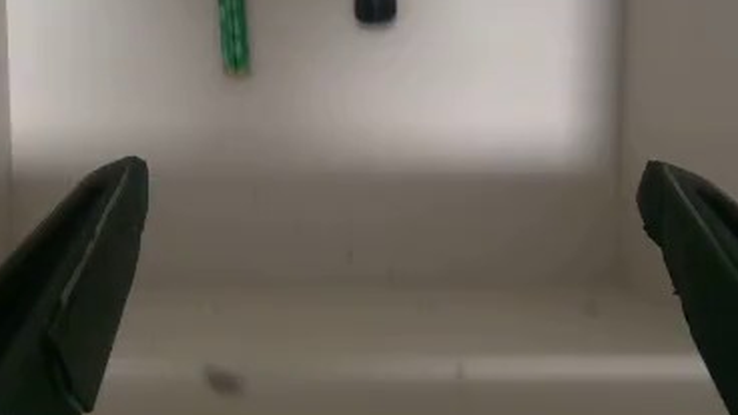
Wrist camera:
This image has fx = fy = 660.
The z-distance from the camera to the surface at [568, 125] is 36.3 centimeters.
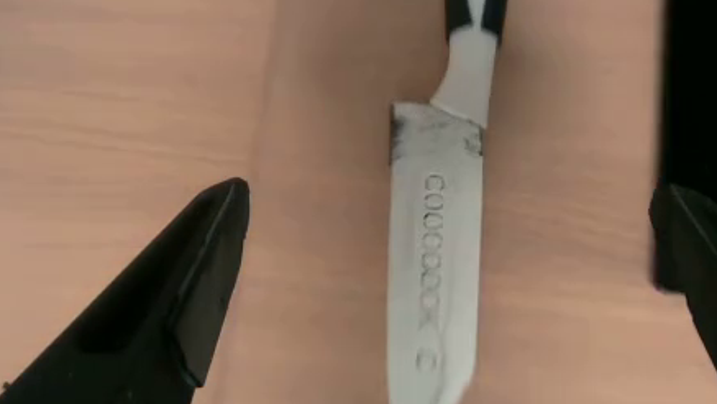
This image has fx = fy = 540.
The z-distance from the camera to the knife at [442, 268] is 24.4 centimeters.
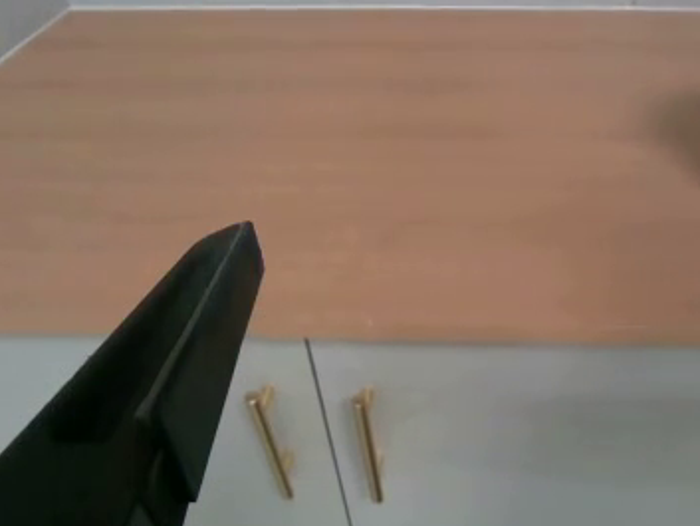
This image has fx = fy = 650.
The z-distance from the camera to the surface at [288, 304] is 45.4 centimeters.
